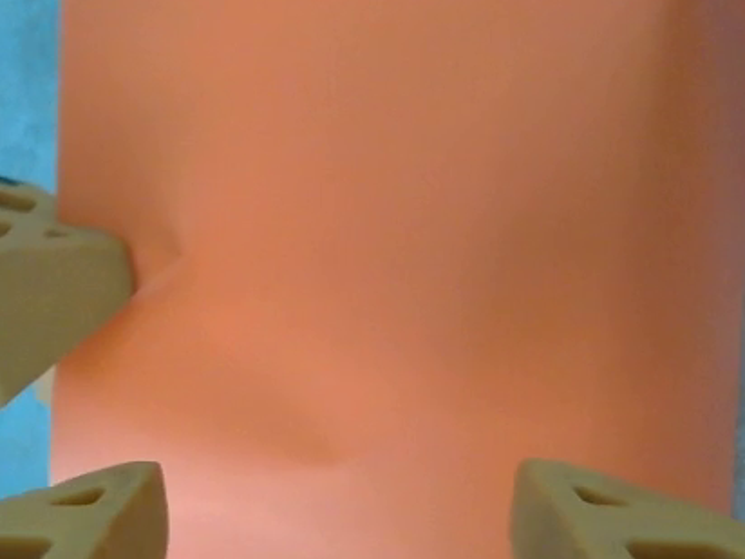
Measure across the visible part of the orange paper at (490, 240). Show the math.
True span ≈ 14.6 cm
Edge pixels: (117, 233), (744, 246)
Span in the image = √((744 - 117)² + (246 - 233)²) = 627 px
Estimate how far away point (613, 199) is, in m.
0.139
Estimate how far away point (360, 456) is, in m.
0.151
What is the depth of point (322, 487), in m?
0.155
